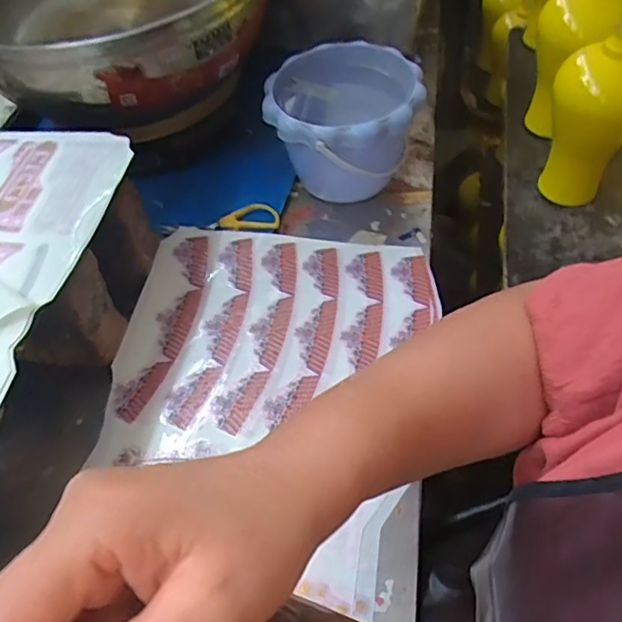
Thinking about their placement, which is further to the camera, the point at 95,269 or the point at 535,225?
the point at 535,225

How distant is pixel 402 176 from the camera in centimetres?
64.1

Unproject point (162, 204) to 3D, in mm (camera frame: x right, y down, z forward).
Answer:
(-167, -119, 635)

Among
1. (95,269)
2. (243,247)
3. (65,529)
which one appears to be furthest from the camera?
(243,247)

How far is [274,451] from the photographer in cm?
21.6

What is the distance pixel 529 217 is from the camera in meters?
0.691

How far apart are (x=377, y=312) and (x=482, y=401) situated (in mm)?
233

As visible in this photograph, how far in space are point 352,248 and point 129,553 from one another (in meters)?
0.444

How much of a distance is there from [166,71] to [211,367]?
0.862ft

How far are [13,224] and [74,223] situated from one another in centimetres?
5.0

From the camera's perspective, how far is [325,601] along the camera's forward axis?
1.278ft

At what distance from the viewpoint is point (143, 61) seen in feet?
1.602

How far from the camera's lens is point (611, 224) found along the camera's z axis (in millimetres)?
684

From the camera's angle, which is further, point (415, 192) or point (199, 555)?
point (415, 192)

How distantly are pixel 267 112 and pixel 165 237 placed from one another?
0.573 ft

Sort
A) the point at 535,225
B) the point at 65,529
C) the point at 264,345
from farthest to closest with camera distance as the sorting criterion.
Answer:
the point at 535,225, the point at 264,345, the point at 65,529

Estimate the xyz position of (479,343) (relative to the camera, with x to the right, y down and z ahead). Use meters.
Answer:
(0.089, 0.017, 0.299)

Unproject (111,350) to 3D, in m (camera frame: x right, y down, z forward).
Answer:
(-0.175, 0.035, 0.498)

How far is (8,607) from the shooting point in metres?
0.152

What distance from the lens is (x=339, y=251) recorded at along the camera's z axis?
0.574 meters

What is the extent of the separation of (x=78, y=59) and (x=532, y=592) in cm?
50.3

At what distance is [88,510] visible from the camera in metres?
0.171

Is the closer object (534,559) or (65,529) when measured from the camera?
(65,529)
